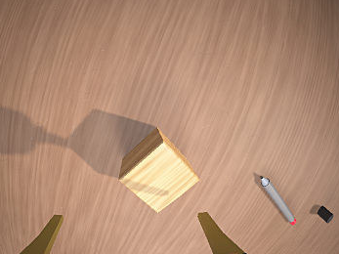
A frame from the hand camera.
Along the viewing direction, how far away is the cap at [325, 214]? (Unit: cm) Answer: 22.2 cm
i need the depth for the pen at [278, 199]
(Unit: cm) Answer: 19.3 cm
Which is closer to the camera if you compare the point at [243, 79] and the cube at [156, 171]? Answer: the cube at [156, 171]
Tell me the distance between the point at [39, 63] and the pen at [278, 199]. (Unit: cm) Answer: 29.7 cm
